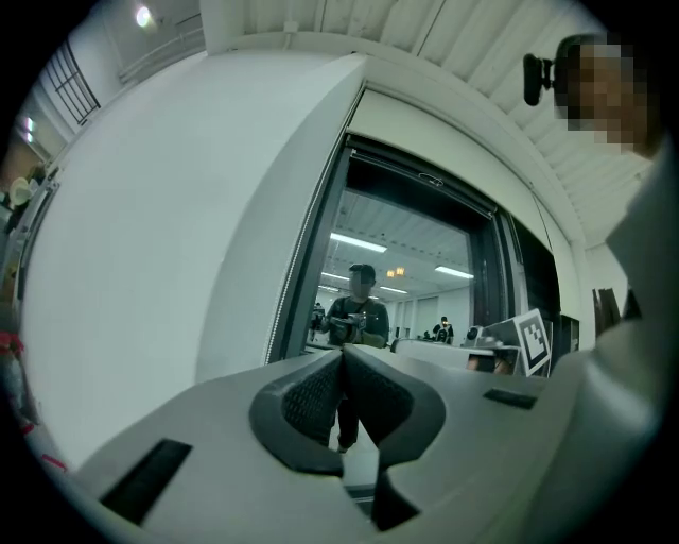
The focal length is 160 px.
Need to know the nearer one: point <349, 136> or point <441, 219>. I'd say point <349, 136>.
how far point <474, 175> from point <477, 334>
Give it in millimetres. The distance is about 796 millimetres.
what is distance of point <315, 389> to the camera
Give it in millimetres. 71 millimetres from the camera.
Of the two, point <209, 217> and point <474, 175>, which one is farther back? I'd go with point <474, 175>.
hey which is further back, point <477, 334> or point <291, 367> Point <477, 334> is deeper.
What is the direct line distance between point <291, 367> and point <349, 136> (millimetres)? My estimate is 715 millimetres.
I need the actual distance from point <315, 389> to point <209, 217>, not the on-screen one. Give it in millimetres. Just about 160 millimetres.
